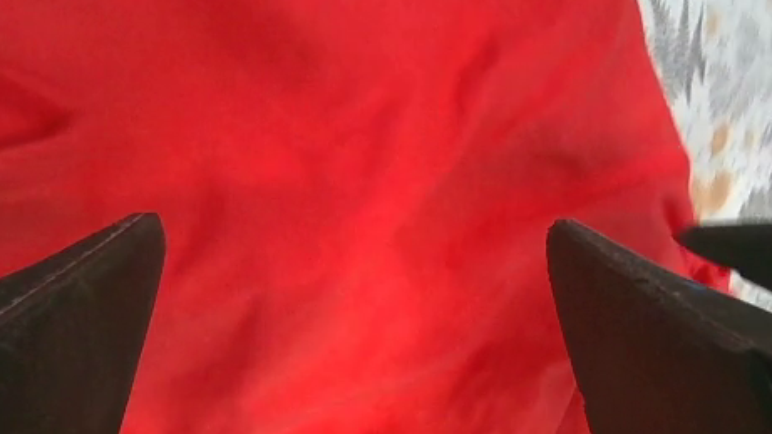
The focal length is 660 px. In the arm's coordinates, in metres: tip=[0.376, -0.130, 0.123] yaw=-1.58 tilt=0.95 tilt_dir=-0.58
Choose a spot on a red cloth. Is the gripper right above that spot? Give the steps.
Red cloth: at (283, 2)
Where the gripper would land: (204, 182)
Offset right in the picture ≈ 0.025 m
Offset up in the picture ≈ 0.058 m
Picture right, in the arm's axes = (cos(yaw), sin(yaw)) = (cos(-1.58), sin(-1.58)) = (-0.009, -1.000)
Picture up, in the arm's axes = (-sin(yaw), cos(yaw)) = (1.000, -0.009)
Move = offset right · picture right + offset up · picture up = 0.025 · (-0.009, -1.000) + 0.058 · (1.000, -0.009) = (0.058, -0.026) m
New position = tip + move = (0.376, -0.130) + (0.058, -0.026) = (0.434, -0.156) m
Distance to move = √(0.058² + (-0.026)²) = 0.064 m
Lined up (within 0.02 m)? 0.064 ≥ 0.02, so no
